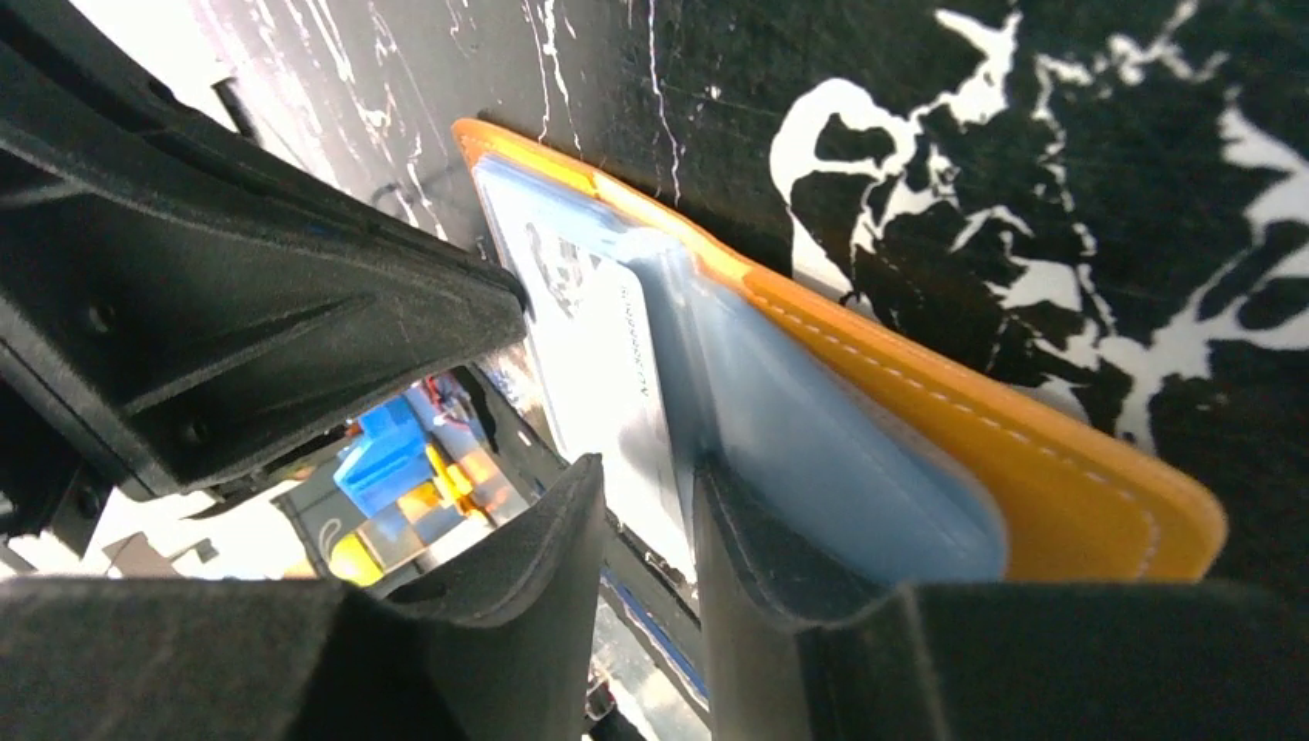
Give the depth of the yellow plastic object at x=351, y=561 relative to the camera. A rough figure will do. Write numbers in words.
Eighty centimetres
